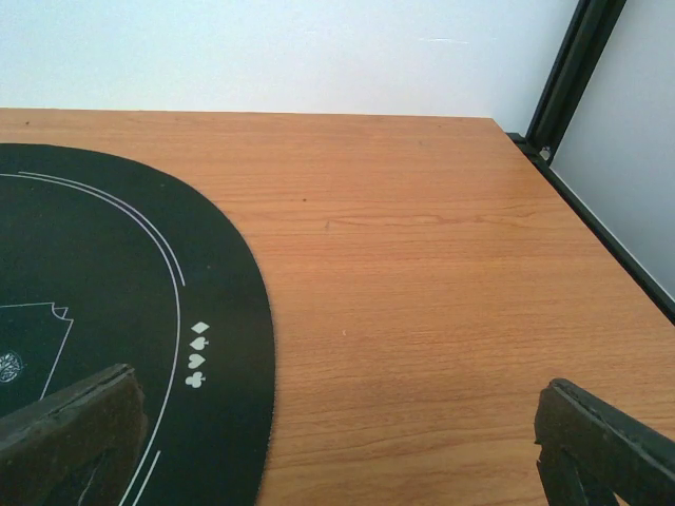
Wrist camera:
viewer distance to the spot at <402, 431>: 19.1cm.
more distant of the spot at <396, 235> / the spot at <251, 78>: The spot at <251, 78>.
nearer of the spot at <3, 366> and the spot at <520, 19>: The spot at <3, 366>.
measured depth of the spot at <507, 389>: 21.1cm.
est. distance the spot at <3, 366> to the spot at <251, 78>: 33.3cm.
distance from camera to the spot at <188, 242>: 28.0cm.
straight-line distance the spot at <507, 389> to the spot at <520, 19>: 37.3cm.
